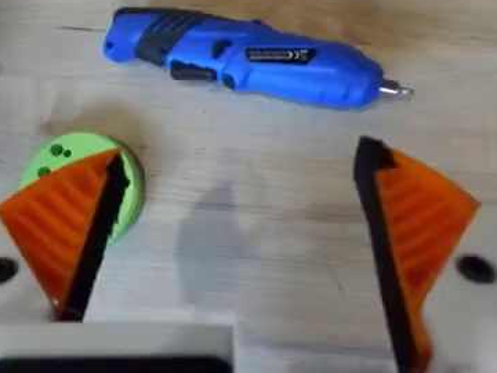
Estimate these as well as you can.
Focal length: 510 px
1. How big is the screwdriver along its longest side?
Maybe 224 mm.
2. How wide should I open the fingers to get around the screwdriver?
52 mm, roughly.
